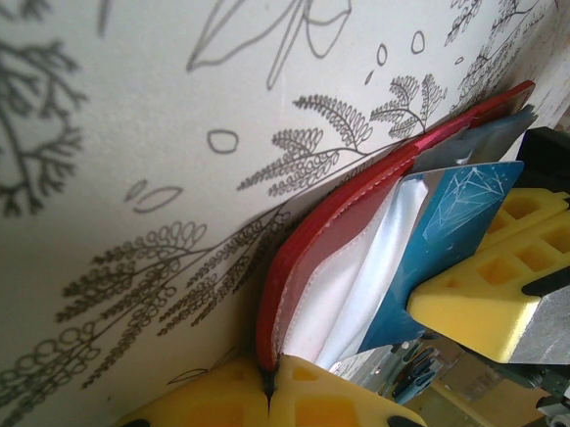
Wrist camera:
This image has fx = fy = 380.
**relative position of the blue credit card at (452,208) wrt fingertips in gripper coords
Answer in a sentence.**
Shift 56 millimeters to the right, 29 millimeters up and 37 millimeters forward.

